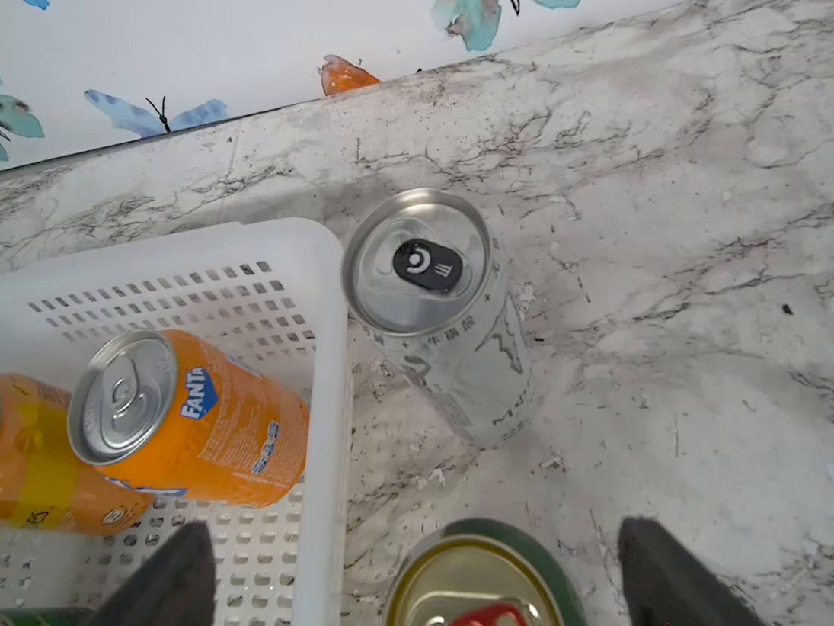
Q: If you swept your eyes down from the top edge of the picture, which of the orange can at pixel (184, 424) or the silver can at pixel (433, 306) would you come to first?
A: the silver can
Q: With the photo rotated by two full turns, is the orange can at pixel (184, 424) to the right or left of the silver can at pixel (433, 306)?
A: left
Q: If you kept only the pixel columns with index above width / 2, would the orange can at pixel (184, 424) still be visible?
A: no
